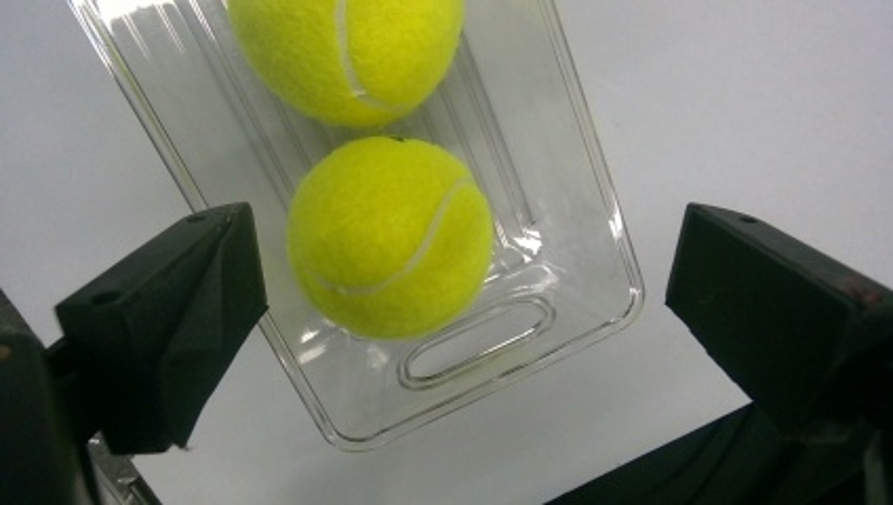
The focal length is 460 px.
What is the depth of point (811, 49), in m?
0.20
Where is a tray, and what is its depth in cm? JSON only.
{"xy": [241, 146], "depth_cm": 17.3}
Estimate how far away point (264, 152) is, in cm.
17.5
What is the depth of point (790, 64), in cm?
20.3
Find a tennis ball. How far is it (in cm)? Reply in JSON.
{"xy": [388, 215], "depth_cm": 12.8}
